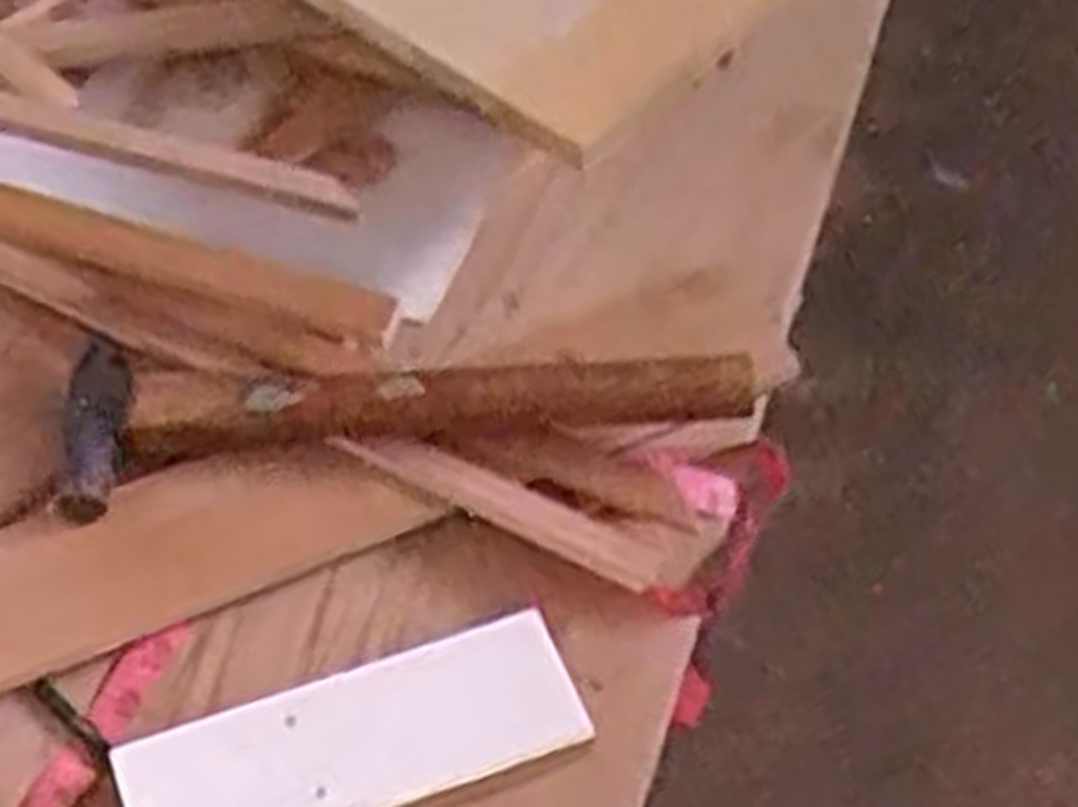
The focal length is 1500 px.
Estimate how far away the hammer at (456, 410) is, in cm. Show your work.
Opposite edges: (65, 457), (745, 354)
Real span across the view ~ 31.9 cm
Span in the image = sqrt((745 - 65)**2 + (457 - 354)**2) = 688 px
Depth = focal length * real span / span in the image = 1500 * 31.9 / 688 = 69.5 cm
